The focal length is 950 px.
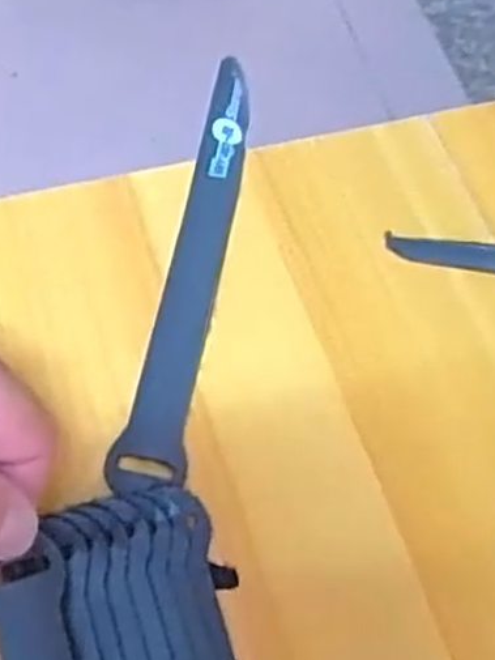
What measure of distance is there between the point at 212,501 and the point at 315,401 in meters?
0.05

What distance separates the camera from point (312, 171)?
385mm

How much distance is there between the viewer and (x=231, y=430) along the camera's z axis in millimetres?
329

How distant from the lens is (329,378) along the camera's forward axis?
1.139 ft

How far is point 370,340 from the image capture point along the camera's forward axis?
0.36m

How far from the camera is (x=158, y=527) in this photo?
0.989 feet

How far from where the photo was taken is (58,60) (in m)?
1.09

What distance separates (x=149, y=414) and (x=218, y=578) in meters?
0.06

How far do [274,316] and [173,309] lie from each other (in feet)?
0.12

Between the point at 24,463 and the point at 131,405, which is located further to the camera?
the point at 131,405

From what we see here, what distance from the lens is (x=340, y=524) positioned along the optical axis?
1.060 feet

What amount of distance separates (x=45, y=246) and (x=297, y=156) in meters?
0.11

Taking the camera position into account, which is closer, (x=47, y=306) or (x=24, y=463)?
(x=24, y=463)

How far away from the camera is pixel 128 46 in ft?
3.64

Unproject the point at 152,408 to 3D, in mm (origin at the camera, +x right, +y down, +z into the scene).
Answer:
(-33, 27, 329)

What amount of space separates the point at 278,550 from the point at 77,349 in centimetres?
9.7

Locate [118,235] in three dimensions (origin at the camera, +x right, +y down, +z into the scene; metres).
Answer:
(-0.050, -0.036, 0.361)

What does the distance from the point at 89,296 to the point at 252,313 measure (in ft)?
0.20

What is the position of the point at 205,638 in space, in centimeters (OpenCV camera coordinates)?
(-1.3, 9.4, 29.4)

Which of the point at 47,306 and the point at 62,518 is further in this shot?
the point at 47,306

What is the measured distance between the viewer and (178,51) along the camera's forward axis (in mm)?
1120
